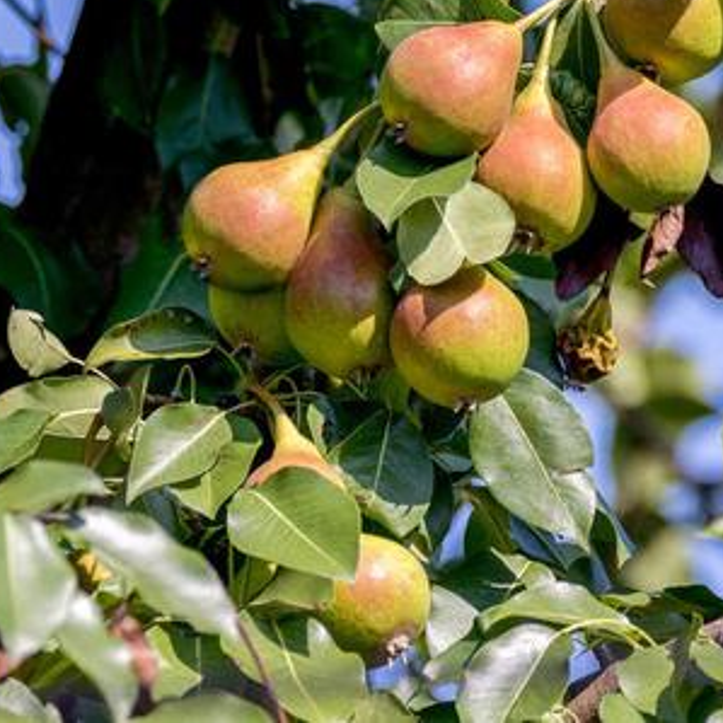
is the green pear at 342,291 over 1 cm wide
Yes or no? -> Yes.
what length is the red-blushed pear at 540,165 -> Somewhere around 6.9 cm.
